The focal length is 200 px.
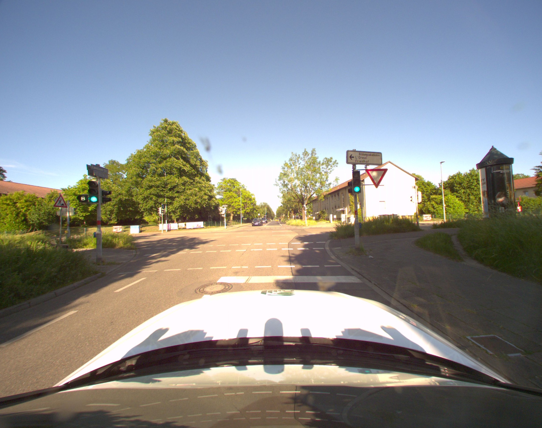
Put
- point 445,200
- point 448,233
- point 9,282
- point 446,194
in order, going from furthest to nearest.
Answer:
point 446,194 > point 445,200 > point 448,233 > point 9,282

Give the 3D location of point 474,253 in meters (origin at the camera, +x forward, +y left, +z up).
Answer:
(5.77, -5.68, -1.14)

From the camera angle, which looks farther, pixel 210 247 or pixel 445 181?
pixel 445 181

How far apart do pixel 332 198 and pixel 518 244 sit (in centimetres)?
4787

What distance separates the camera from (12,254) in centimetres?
454

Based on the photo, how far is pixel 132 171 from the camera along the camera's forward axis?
86.3 ft

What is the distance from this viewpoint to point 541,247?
4.07 meters

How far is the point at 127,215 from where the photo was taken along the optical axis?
28758mm

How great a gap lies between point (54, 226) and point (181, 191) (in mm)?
21534

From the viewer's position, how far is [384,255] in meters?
6.79

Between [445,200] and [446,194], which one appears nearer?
[445,200]

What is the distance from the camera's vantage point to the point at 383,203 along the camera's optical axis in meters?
34.9

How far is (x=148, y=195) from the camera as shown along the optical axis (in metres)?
26.6

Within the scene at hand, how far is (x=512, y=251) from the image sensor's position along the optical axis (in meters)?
4.67

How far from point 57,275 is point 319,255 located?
759cm

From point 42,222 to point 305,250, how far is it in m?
41.3

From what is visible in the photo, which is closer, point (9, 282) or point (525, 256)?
point (9, 282)

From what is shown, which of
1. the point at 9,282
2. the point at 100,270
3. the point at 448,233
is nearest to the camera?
the point at 9,282

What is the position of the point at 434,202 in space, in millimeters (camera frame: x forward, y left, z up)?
(32048, -25222, 1550)

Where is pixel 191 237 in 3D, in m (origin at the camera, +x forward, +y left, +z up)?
(17.42, 7.16, -2.11)

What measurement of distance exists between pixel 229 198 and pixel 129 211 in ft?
77.3

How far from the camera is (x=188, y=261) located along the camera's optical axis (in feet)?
24.4

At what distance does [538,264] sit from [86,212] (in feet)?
139
